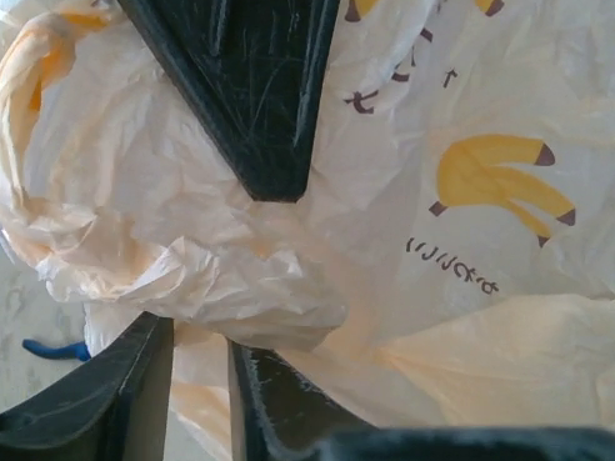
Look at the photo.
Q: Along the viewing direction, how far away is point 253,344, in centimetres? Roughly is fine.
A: roughly 12cm
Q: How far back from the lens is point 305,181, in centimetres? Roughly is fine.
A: roughly 12cm
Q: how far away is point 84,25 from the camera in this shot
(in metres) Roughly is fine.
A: roughly 0.11m
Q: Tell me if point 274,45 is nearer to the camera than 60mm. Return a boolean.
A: false
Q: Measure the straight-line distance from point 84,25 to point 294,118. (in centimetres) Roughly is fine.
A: roughly 5cm
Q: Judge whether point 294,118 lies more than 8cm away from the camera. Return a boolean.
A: true
